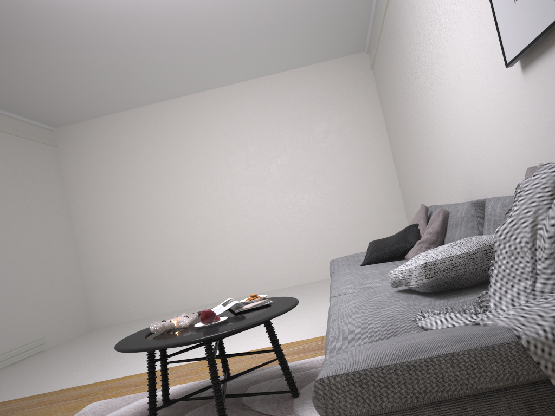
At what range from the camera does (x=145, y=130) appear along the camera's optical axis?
7.48 metres

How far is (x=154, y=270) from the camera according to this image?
741 cm

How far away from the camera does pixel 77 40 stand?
4961mm

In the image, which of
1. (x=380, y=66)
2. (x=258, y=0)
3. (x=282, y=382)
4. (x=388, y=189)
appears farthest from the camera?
(x=388, y=189)

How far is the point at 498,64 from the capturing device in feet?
8.46

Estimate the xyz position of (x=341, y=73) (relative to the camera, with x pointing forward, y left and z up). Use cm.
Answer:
(726, -68, 203)

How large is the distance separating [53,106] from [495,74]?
238 inches

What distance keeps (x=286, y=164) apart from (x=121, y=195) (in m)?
2.63

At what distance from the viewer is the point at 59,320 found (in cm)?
667

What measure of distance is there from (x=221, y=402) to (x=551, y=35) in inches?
82.2

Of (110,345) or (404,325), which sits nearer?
(404,325)

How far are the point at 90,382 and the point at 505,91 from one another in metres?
3.56

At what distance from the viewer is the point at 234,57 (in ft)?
20.8

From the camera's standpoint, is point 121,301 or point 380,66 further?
point 121,301

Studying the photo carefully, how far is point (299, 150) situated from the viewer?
728 cm

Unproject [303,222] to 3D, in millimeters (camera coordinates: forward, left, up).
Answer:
(7242, -99, -209)

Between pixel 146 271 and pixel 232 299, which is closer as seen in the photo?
pixel 232 299

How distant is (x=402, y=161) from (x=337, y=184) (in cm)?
121

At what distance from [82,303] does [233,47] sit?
444cm

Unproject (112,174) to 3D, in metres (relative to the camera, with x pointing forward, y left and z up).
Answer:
(7.50, 2.88, 0.54)

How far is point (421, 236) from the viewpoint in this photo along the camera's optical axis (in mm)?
3043

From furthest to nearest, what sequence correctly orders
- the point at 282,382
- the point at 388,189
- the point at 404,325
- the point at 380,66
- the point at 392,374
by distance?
the point at 388,189
the point at 380,66
the point at 282,382
the point at 404,325
the point at 392,374

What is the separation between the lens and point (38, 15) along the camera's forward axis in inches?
171
